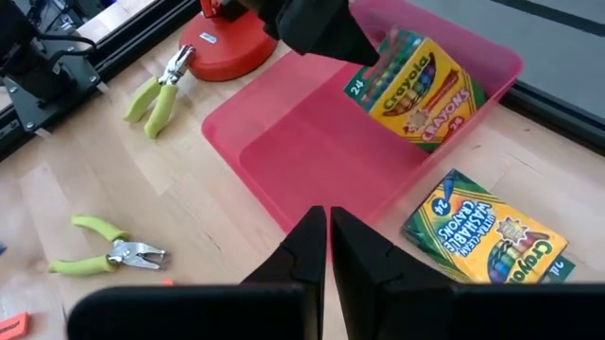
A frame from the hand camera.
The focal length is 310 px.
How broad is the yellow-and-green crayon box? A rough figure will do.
4in
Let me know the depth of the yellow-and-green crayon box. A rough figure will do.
10in
